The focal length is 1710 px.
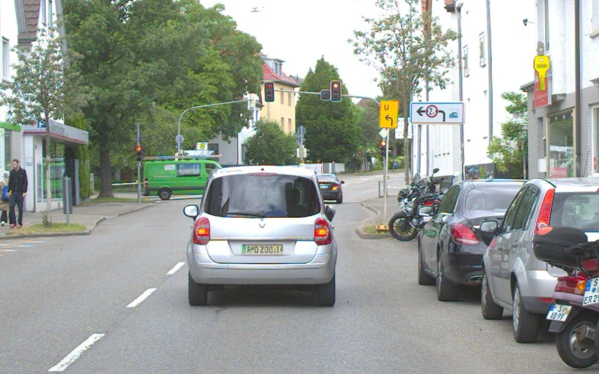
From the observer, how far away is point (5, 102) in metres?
52.5

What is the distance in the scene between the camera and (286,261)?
18164 mm

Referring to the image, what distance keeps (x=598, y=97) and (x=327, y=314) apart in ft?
61.5

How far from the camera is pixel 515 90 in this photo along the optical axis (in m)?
50.4

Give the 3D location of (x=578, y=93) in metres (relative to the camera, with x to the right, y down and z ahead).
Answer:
(6.19, -2.06, 37.89)

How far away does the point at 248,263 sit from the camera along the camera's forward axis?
18166 mm

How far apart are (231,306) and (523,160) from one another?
30.1m

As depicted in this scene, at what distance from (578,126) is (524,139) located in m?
9.26

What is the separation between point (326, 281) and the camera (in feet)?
59.9

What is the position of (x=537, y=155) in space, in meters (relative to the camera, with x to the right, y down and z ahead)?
(6.68, -0.89, 48.00)

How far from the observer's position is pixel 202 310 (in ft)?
61.4

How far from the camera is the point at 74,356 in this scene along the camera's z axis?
47.0 ft

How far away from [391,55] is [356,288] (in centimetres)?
1914

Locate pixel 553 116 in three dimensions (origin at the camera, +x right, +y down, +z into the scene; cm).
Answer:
(627, -173, 4204)

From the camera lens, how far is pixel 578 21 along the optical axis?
37828 millimetres

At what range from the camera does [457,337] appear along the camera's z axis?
51.4 ft

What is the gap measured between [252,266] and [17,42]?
35856 millimetres

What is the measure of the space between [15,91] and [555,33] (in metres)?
19.2
